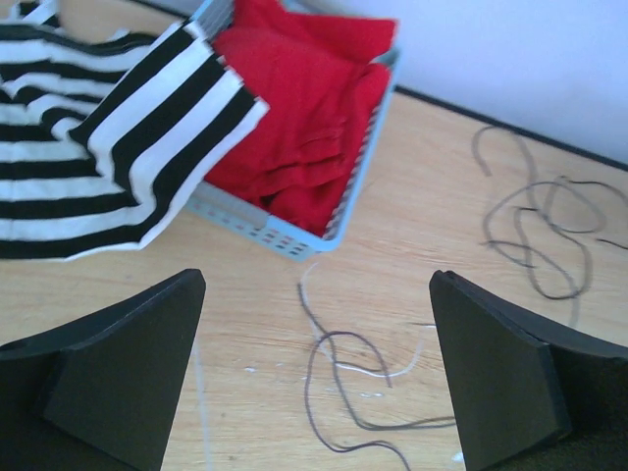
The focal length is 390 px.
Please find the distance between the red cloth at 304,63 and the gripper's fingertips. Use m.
0.334 meters

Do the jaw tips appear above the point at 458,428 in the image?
yes

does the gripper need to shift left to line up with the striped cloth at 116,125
yes

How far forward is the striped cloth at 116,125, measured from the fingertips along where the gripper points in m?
0.173 meters

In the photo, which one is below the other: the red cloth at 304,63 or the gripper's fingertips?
the gripper's fingertips

